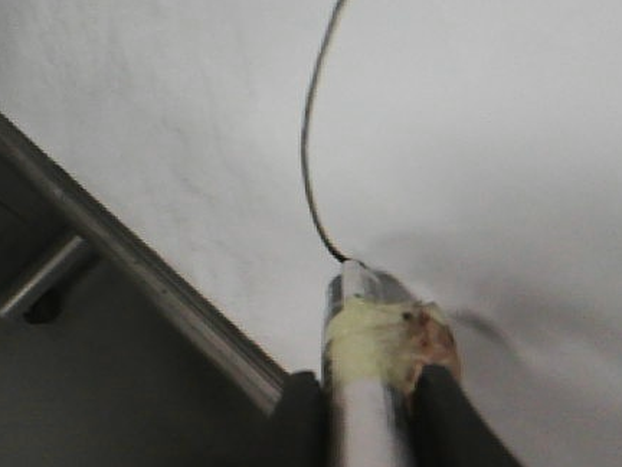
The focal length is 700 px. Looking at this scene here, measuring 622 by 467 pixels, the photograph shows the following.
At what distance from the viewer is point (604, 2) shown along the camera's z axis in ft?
0.433

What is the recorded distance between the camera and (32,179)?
1.030ft

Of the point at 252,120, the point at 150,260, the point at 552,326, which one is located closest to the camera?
the point at 552,326

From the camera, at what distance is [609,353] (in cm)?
15.5

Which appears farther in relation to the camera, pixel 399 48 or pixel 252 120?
pixel 252 120

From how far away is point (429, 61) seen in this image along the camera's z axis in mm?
162

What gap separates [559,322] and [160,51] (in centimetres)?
15.1

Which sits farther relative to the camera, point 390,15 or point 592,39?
point 390,15

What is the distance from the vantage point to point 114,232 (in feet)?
0.940

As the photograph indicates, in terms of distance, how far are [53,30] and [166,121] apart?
73 mm

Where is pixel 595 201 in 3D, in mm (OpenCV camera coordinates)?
(60, -7, 145)

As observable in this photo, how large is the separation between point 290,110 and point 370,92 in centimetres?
3.0

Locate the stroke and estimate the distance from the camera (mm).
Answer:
(305, 137), 196 mm

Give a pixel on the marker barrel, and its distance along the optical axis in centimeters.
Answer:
[367, 438], 9.4 centimeters

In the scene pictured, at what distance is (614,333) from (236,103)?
0.408 feet

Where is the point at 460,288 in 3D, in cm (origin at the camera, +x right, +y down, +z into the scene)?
(3.8, 1.4, 17.6)

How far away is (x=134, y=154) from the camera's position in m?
0.266

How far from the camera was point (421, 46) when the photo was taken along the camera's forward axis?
6.41 inches

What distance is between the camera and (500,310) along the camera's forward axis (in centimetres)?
17.1

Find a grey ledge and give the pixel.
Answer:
(174,294)
